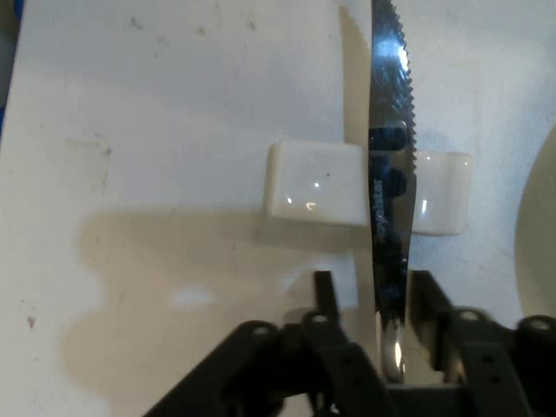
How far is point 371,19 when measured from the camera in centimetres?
21.1

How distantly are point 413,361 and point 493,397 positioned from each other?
0.425 ft

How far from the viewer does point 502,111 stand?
0.210 metres

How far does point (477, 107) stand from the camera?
0.210 m

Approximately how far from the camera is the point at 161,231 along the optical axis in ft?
0.714

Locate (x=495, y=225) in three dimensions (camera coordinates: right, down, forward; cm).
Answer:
(8.7, 0.7, 21.1)

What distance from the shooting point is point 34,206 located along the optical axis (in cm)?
22.0

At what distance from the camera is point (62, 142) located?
21.9cm

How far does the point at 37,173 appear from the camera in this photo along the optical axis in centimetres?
21.9

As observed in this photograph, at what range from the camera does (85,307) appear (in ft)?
0.723

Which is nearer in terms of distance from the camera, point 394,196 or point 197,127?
point 394,196

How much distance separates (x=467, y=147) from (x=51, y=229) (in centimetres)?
17.3

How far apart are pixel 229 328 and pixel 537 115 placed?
150mm

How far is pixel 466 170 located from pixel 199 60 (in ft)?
0.373

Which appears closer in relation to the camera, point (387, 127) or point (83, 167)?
point (387, 127)

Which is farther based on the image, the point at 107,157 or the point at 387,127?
the point at 107,157

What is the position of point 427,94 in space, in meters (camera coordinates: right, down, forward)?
(0.059, -0.045, 0.211)

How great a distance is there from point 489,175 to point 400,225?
0.046 metres

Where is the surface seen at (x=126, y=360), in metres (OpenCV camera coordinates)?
(-0.063, 0.064, 0.220)

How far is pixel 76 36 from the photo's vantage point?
0.712 feet

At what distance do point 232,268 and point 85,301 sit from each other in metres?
0.063
